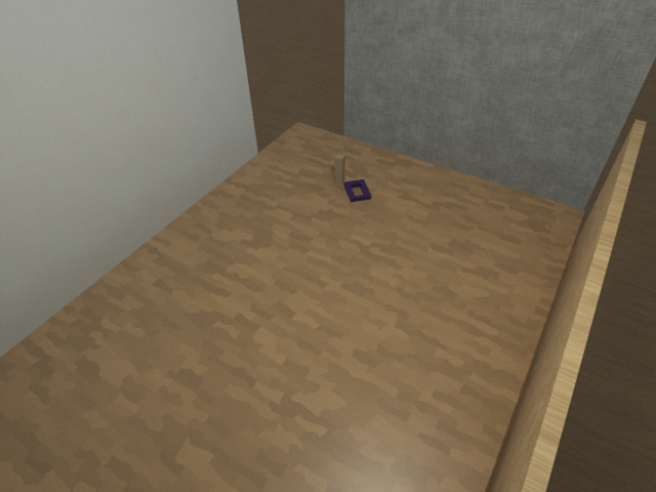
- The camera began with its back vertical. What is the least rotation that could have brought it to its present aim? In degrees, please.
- 44 degrees
